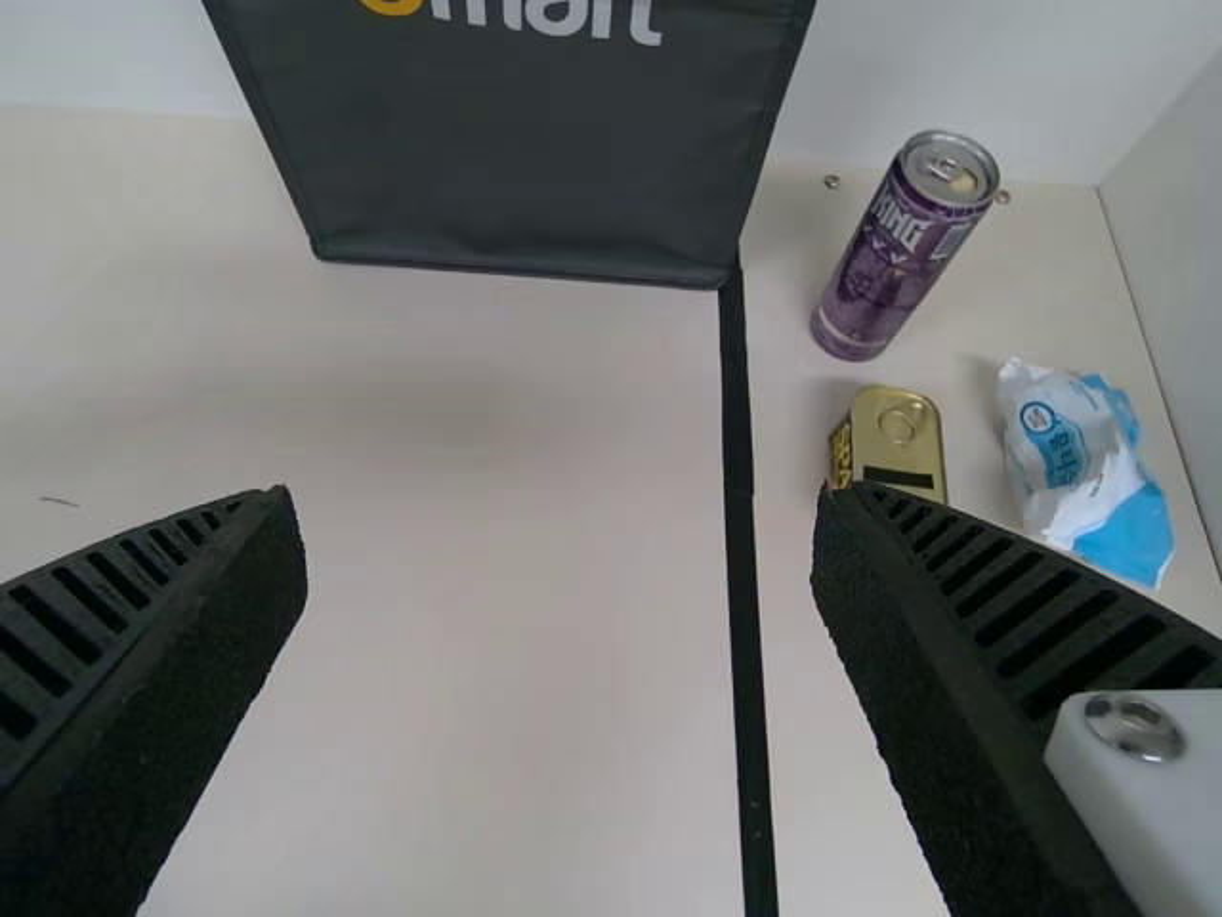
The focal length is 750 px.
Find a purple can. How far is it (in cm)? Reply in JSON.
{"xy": [892, 258], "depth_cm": 42.8}
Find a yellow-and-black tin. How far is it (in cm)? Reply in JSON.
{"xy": [892, 442], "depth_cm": 44.7}
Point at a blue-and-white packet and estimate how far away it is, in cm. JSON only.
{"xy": [1085, 467], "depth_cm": 43.6}
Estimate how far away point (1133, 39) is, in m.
0.509
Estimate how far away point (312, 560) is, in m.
0.435
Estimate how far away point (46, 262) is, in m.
0.509
